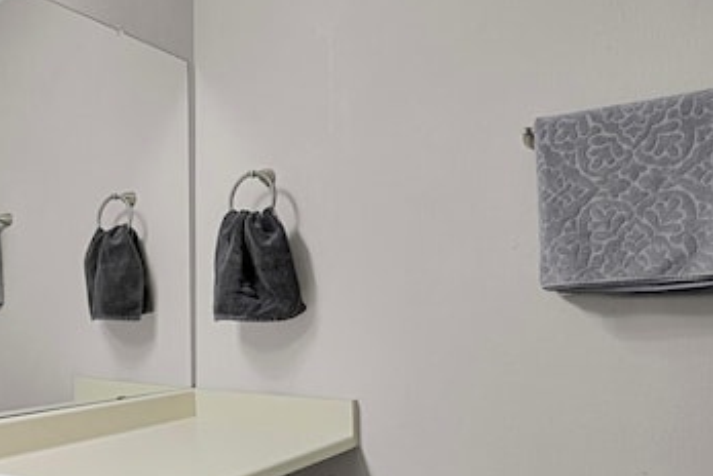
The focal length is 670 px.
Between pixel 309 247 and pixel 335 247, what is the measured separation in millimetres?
80

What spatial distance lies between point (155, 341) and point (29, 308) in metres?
0.42

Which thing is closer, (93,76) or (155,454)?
(155,454)

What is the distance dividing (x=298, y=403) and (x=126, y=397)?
49 cm

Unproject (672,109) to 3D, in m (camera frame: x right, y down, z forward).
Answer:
(0.56, -0.22, 1.37)

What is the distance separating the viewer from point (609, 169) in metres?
1.40

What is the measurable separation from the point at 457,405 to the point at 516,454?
0.54ft

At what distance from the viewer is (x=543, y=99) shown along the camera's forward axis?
157 cm

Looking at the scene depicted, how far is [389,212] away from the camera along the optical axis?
5.59ft

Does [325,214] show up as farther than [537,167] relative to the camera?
Yes

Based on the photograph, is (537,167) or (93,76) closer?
(537,167)

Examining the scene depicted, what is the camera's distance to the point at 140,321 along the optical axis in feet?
6.12

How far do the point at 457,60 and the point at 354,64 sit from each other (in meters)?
0.27

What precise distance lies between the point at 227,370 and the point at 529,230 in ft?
2.98

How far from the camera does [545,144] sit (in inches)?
57.3

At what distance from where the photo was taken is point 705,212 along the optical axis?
131 cm

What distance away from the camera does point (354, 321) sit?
172 cm

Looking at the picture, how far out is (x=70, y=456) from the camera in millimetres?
1380

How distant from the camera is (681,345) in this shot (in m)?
1.41

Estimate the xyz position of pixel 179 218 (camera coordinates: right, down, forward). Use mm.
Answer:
(-525, -58, 1945)

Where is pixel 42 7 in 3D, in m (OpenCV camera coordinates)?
(-0.78, -0.57, 1.62)
